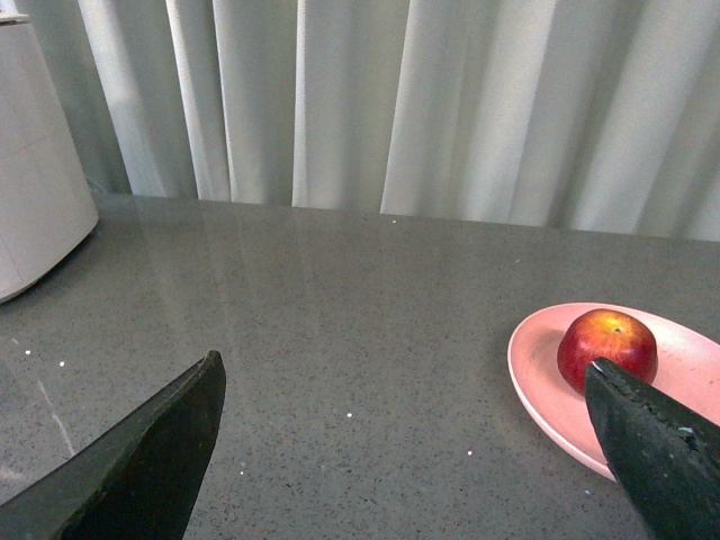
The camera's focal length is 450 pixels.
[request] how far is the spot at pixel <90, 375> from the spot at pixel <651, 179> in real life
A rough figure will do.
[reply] 74 cm
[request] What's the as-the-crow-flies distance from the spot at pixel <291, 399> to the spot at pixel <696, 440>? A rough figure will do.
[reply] 36 cm
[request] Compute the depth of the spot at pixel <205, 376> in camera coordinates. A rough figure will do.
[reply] 9 cm
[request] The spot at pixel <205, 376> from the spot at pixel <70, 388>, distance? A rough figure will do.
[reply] 41 cm
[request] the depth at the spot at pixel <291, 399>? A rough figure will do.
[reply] 40 cm
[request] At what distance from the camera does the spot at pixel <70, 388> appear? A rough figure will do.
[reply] 42 cm
